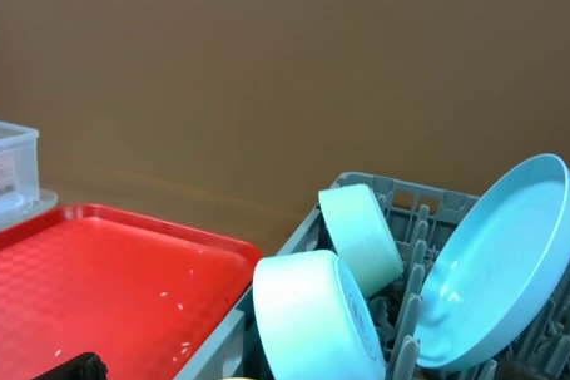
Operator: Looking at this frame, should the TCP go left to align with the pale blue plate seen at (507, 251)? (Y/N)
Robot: N
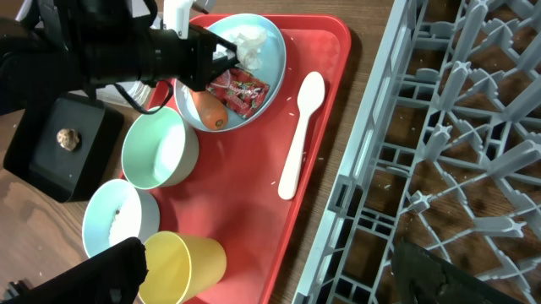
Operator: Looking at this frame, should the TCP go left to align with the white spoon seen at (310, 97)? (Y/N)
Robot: N
